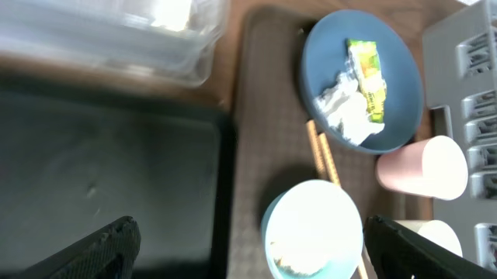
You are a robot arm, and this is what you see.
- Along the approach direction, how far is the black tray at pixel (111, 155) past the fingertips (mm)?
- 153 millimeters
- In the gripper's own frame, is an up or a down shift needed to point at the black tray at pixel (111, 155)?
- down
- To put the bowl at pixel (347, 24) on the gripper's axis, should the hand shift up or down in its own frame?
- up
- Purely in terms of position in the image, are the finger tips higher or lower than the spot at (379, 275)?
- higher
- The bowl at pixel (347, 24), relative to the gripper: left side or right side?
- right
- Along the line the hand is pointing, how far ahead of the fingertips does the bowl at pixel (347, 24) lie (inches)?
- 13.1 inches
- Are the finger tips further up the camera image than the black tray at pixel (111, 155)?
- no
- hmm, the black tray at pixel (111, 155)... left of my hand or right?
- left
